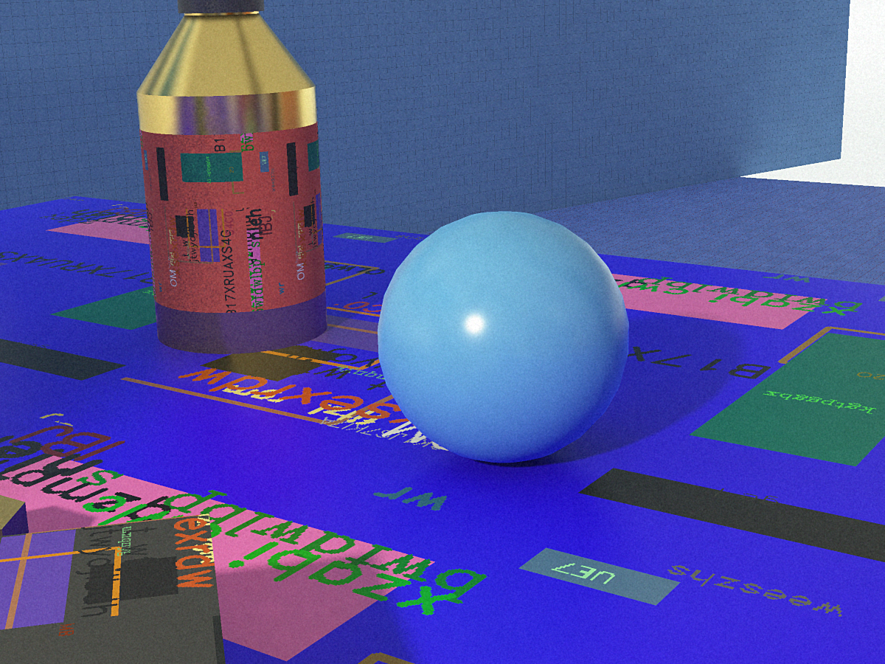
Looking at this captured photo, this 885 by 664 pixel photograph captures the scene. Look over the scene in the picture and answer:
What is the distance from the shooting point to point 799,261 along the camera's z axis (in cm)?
346.9

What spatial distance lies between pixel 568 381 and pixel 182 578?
0.129 m

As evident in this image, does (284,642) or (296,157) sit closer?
(284,642)

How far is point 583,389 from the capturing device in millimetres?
317

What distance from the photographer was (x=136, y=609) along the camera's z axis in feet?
0.663

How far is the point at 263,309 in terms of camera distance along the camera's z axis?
17.68 inches

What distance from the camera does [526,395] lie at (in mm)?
311

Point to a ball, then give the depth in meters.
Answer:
(503, 336), 0.308 meters

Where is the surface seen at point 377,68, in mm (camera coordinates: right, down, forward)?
(-189, -770, 3753)

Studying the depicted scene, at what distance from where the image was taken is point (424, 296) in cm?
31.7

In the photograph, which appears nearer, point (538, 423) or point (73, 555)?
point (73, 555)

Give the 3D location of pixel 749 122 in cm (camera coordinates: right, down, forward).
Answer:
(116.6, -79.7, 486.4)

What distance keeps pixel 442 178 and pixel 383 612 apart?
3.759 meters

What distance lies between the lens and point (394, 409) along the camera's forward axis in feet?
1.276

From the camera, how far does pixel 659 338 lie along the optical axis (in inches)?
18.00

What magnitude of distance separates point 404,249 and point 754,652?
39.2cm

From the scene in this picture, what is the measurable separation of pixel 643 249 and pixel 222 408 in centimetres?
334.1

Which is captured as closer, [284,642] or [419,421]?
[284,642]
